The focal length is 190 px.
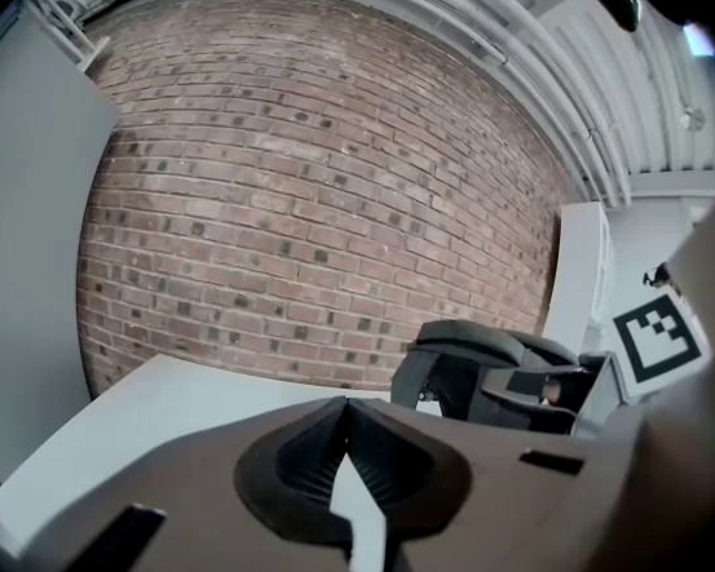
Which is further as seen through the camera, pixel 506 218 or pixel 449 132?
pixel 506 218

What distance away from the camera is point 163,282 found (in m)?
0.419

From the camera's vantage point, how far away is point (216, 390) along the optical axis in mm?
399

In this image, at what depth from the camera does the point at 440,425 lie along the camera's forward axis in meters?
0.066

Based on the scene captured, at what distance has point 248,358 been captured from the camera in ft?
1.697

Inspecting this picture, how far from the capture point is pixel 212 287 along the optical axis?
0.470m

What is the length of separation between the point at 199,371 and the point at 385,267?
65.9 cm

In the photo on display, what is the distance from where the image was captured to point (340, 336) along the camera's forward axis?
1.968ft

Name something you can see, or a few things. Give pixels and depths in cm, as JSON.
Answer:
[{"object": "backpack", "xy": [486, 376], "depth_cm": 16.5}]

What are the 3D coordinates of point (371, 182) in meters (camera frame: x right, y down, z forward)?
(0.047, -0.325, 0.581)

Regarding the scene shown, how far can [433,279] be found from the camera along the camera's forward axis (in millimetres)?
684

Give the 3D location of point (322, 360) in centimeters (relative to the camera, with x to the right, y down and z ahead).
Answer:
(-11.0, 24.1, 59.0)

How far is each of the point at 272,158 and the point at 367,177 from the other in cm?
29.1

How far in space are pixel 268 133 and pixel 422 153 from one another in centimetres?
51.3

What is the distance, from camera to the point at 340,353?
606 millimetres

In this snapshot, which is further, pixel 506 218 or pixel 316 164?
pixel 506 218

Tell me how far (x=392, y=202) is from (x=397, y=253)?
6.61 inches
